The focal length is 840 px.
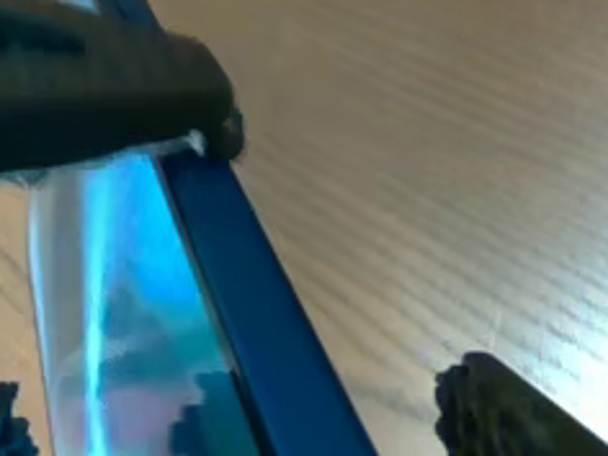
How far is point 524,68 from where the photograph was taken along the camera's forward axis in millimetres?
237

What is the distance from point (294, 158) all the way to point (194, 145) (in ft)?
0.691

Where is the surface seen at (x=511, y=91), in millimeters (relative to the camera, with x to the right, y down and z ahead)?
(58, -39, 241)

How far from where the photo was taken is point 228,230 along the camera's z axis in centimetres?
7.1

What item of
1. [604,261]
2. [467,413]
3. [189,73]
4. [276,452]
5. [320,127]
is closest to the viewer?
[276,452]

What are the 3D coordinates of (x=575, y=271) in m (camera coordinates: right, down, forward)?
(0.073, 0.011, 0.241)

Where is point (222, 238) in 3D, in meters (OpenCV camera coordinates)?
(-0.007, 0.001, 0.070)

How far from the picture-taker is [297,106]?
0.286m

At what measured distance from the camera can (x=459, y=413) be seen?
0.342 ft

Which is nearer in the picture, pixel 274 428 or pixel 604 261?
pixel 274 428

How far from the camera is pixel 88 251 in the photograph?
0.380 ft

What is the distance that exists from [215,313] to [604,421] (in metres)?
0.204

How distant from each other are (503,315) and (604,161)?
0.054 meters

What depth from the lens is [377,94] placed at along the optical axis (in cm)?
26.7

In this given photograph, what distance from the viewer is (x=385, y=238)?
0.275 metres

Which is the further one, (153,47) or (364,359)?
(364,359)

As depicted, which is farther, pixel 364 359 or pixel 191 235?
pixel 364 359

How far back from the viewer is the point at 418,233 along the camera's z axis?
26.7 cm

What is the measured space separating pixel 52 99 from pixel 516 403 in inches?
2.18

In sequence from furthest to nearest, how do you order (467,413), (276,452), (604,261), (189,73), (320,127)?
(320,127)
(604,261)
(467,413)
(189,73)
(276,452)

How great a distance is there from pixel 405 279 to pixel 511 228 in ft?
0.130

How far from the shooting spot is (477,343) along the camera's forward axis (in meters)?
0.263

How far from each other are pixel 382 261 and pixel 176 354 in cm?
20.5
